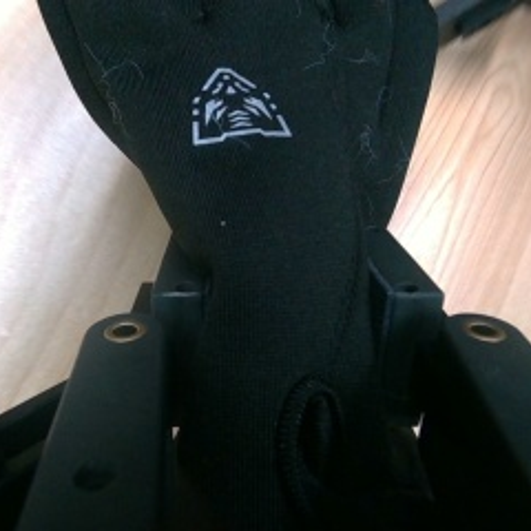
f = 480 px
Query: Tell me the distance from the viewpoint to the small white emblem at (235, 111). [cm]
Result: about 9.0 cm
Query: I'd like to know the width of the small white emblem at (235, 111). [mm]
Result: about 15 mm
